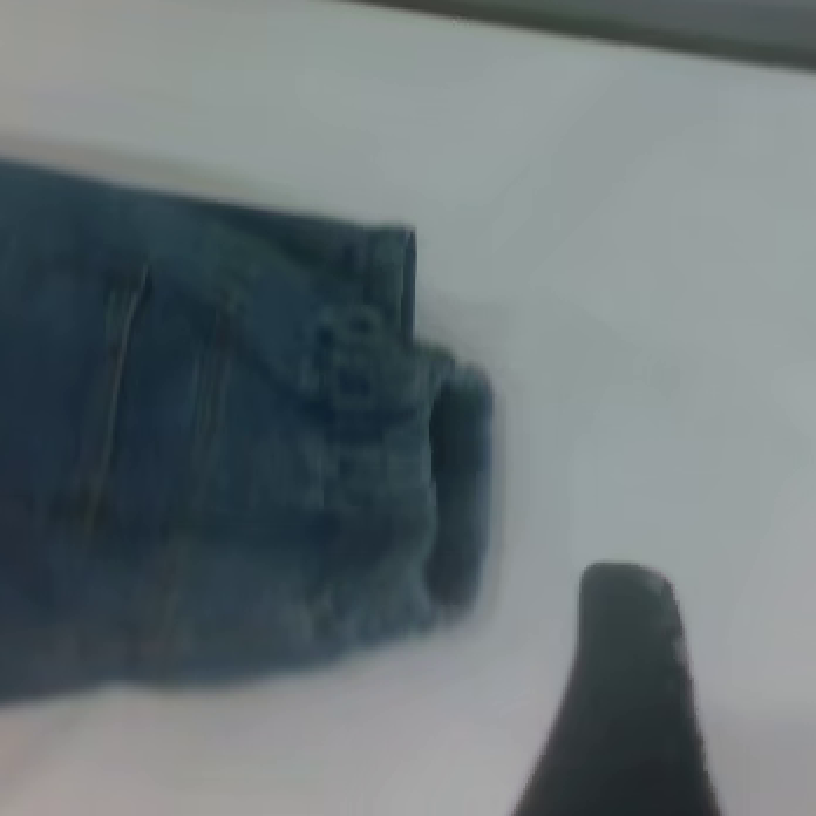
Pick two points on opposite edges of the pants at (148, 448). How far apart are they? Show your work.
Real span ≈ 20.6 cm
Opposite edges: (108, 680), (193, 197)
Apparent span = sqrt((193 - 108)^2 + (680 - 197)^2) = 490 px
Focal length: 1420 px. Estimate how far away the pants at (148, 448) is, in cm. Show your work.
Depth = focal length * real span / apparent span = 1420 * 20.6 / 490 = 59.7 cm
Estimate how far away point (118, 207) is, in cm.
61.5
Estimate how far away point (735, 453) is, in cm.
60.0
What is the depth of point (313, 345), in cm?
57.2
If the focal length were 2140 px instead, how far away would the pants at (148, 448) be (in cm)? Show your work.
Depth = focal length * real span / apparent span = 2140 * 20.6 / 490 = 90.0 cm
